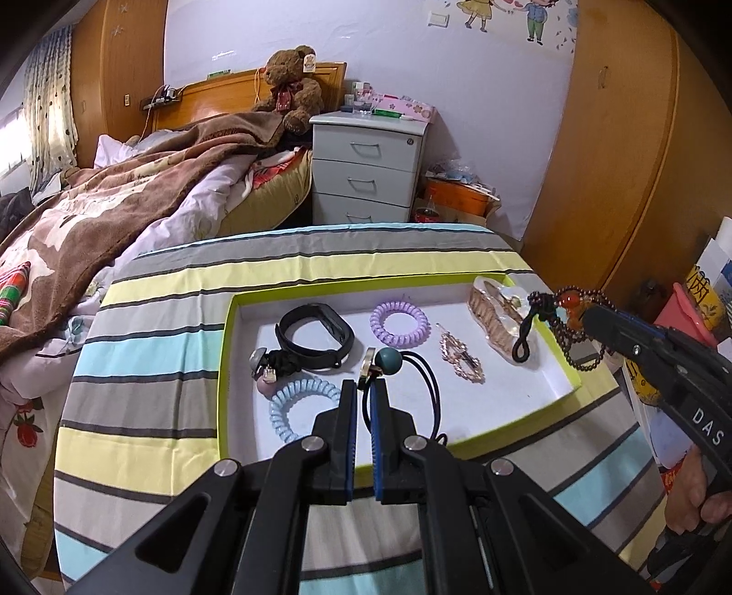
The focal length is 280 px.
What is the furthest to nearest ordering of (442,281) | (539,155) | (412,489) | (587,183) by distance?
1. (539,155)
2. (587,183)
3. (442,281)
4. (412,489)

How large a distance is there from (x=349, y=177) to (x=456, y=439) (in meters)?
0.974

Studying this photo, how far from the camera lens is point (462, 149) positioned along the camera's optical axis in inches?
44.67

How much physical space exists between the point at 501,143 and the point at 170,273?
4.649 feet

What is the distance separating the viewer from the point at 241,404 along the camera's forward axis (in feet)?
0.605

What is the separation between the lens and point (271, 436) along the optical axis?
0.174 m

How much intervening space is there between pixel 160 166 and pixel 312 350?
1.061 meters

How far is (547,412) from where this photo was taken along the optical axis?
0.184 meters

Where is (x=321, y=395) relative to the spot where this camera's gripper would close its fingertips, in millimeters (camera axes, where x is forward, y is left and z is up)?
(69, 30, -24)

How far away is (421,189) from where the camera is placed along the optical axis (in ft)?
3.713

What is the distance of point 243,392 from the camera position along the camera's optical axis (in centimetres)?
19.2

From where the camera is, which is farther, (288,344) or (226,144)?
(226,144)

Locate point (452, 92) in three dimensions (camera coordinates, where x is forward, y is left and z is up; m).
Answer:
(0.957, -0.422, 1.034)

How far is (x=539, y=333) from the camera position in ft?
0.776

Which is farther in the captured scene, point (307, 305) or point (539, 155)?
point (539, 155)

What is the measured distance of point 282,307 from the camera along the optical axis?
0.241 metres

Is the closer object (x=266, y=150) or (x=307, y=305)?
(x=307, y=305)

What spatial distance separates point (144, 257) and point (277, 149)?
2.718ft

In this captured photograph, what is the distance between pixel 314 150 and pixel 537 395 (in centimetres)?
101.2

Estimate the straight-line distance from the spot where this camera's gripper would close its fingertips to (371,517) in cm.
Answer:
9.3

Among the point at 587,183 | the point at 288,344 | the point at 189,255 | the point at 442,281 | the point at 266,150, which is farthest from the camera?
the point at 266,150

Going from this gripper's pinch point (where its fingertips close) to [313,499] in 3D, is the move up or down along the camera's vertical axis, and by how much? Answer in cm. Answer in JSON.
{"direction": "down", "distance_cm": 1.7}

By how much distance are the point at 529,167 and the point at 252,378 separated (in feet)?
4.894

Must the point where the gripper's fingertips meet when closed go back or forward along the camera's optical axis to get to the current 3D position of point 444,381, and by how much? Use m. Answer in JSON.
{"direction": "forward", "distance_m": 0.087}

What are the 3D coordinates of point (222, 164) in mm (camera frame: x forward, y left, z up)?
(657, 404, 433)

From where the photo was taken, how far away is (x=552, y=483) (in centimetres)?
15.5

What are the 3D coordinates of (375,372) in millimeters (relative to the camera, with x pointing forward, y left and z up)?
(128, -6, -27)
